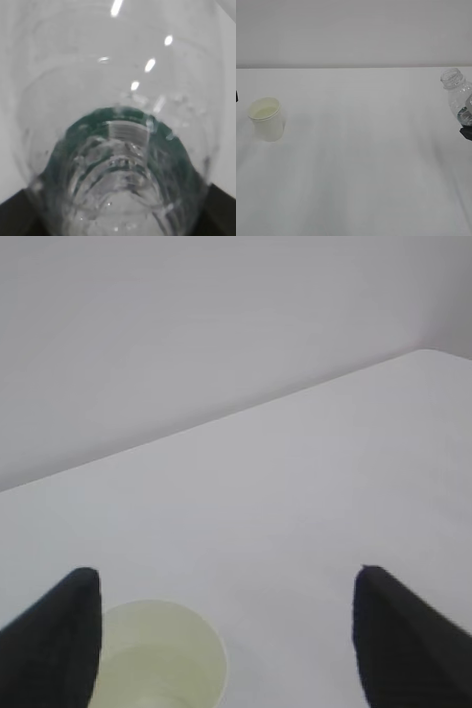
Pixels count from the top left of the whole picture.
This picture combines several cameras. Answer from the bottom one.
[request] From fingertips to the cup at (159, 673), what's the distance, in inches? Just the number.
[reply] 7.3
